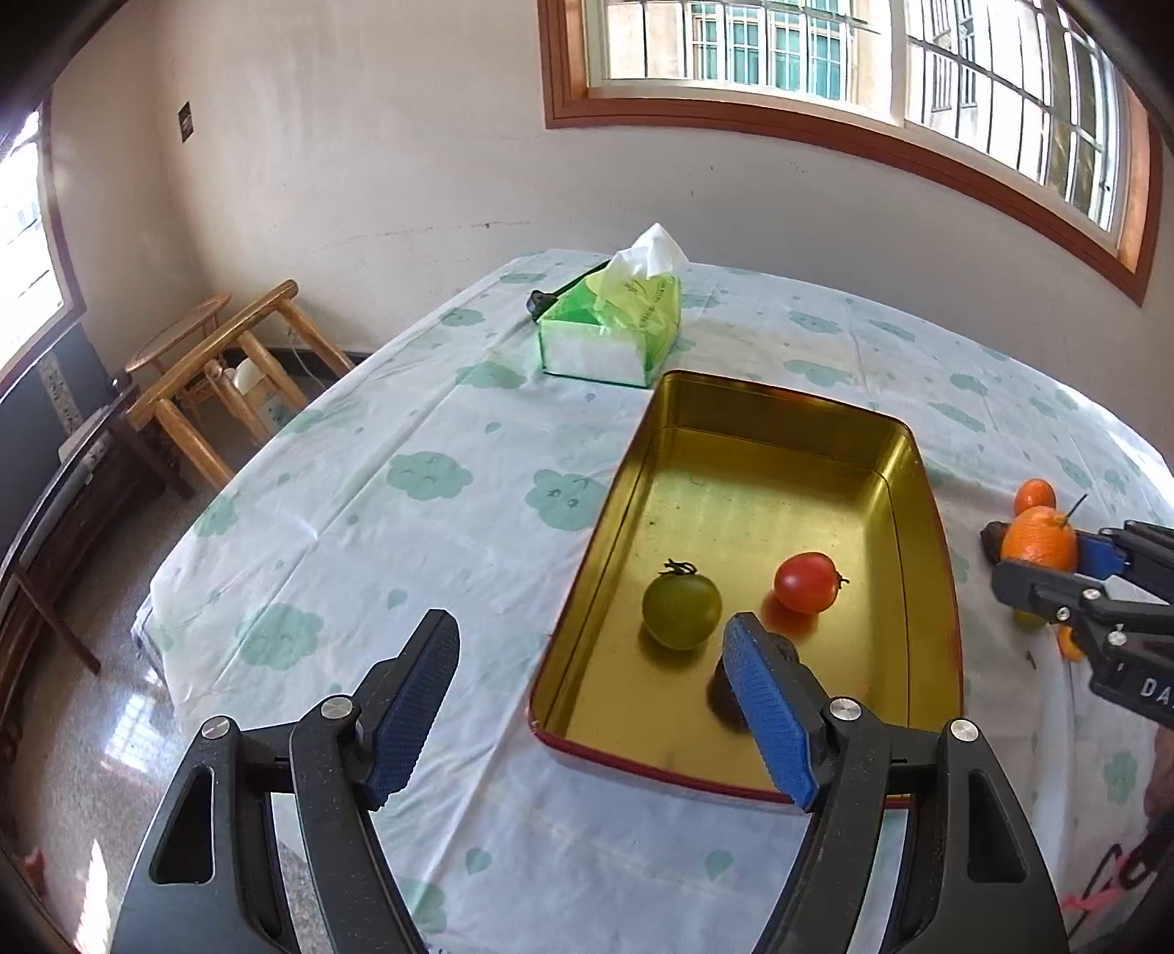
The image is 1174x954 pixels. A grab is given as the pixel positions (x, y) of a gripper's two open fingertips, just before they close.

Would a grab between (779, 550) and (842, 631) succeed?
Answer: Yes

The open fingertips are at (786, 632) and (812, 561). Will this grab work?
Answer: Yes

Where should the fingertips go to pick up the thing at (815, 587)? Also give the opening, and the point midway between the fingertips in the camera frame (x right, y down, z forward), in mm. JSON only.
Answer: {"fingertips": [[776, 645], [814, 549]], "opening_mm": 67, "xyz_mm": [109, 51, 216]}

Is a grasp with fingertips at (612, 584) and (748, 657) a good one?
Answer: No

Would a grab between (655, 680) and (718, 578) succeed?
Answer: Yes

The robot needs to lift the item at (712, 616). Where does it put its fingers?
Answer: [[620, 605], [737, 635]]

